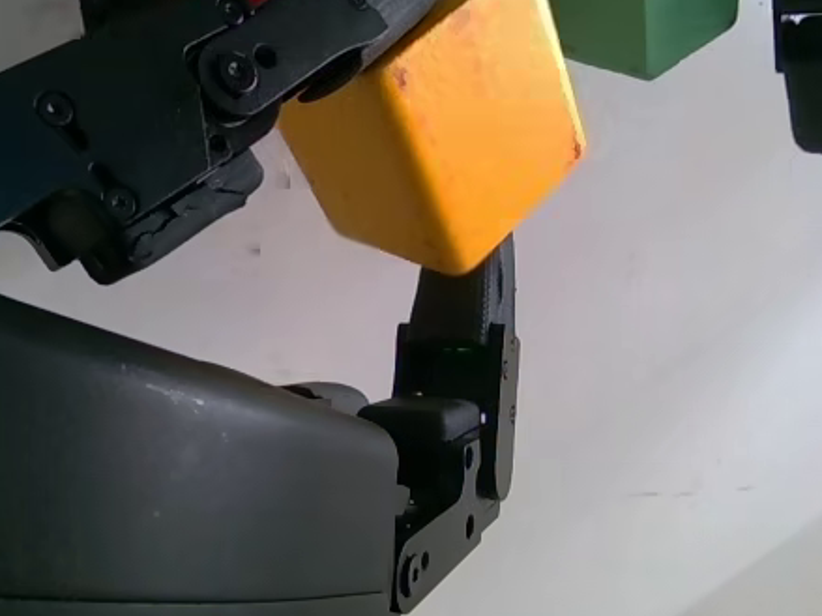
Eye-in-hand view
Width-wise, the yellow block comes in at 5.8 centimetres.
